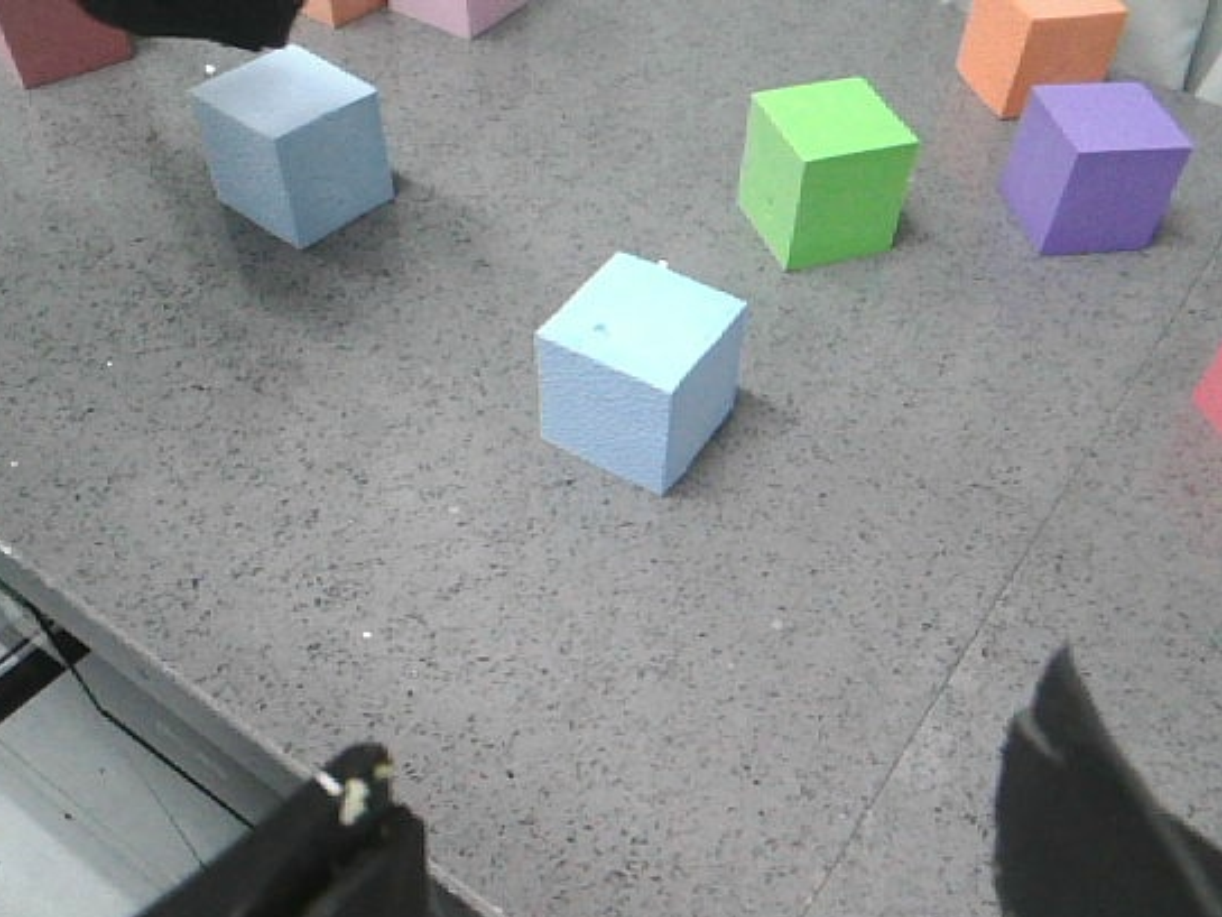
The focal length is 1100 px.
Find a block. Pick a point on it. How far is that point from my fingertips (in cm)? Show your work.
Where the fingertips would meet: at (707, 815), depth ≈ 11.7 cm
Block: at (637, 357), depth ≈ 40.8 cm
Forward = object depth − fingertip depth = 40.8 − 11.7 = 29.1 cm
Right of the fingertips ≈ -1.8 cm
Down from the fingertips ≈ -8.9 cm
Straight-line distance = √(forward² + right² + down²) = √(29.1² + (-1.8)² + (-8.9)²) = 30.5 cm
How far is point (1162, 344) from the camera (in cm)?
52.9
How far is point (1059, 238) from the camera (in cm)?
55.8
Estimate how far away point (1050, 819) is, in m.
0.100
